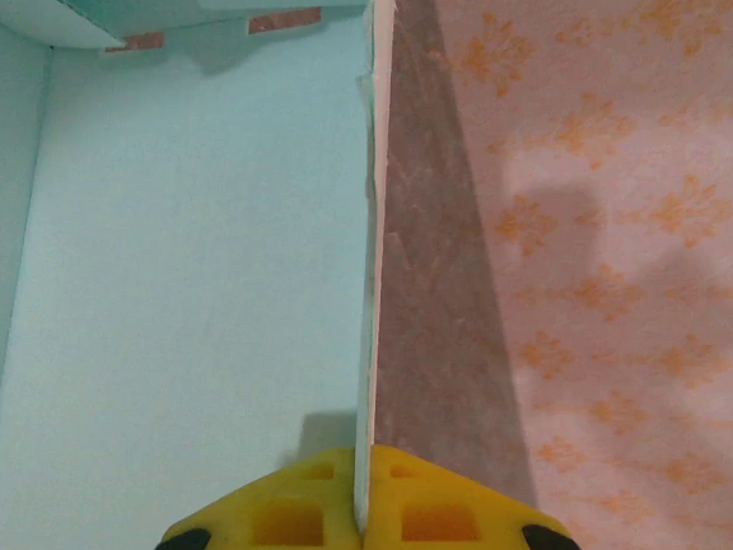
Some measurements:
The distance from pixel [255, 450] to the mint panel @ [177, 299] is 0.045 meters.
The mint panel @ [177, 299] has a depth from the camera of 0.133 meters.
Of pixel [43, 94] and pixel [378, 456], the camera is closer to pixel [378, 456].
